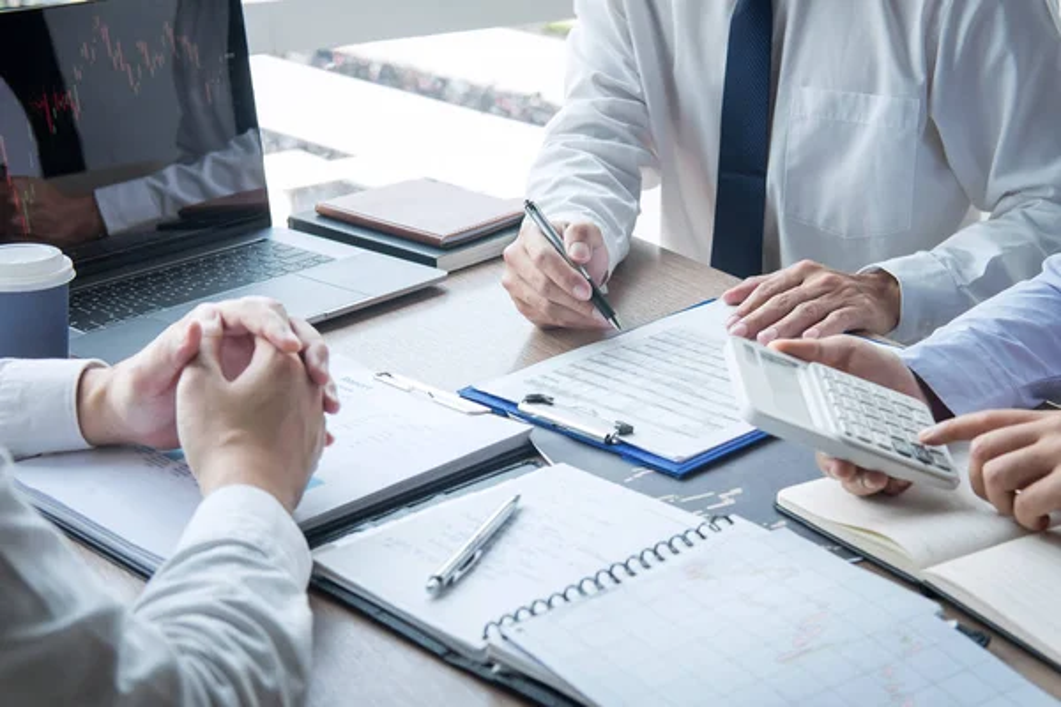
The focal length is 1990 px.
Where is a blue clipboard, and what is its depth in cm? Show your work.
Location: (619, 448)
Opposite edges: (460, 395), (764, 437)
Span in pixels = √((764 − 460)² + (437 − 395)²) = 307 px
Physical span ≈ 18.2 cm
Distance from the camera = focal length × physical span / span in pixels = 1990 × 18.2 / 307 = 118.0 cm
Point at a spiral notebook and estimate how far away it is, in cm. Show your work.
Location: (649, 603)
Opposite edges: (320, 550), (1037, 693)
Span in pixels = √((1037 − 320)² + (693 − 550)²) = 731 px
Physical span ≈ 37.4 cm
Distance from the camera = focal length × physical span / span in pixels = 1990 × 37.4 / 731 = 101.8 cm
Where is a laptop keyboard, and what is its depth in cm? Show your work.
Location: (188, 283)
Opposite edges: (71, 313), (333, 258)
Span in pixels = √((333 − 71)² + (313 − 258)²) = 268 px
Physical span ≈ 20.0 cm
Distance from the camera = focal length × physical span / span in pixels = 1990 × 20.0 / 268 = 148.5 cm
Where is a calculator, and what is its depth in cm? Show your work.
Location: (837, 414)
Opposite edges: (727, 363), (957, 471)
Span in pixels = √((957 − 727)² + (471 − 363)²) = 254 px
Physical span ≈ 14.2 cm
Distance from the camera = focal length × physical span / span in pixels = 1990 × 14.2 / 254 = 111.3 cm
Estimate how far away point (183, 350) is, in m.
1.12
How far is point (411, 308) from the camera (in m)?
1.45
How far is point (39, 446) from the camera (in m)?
1.18
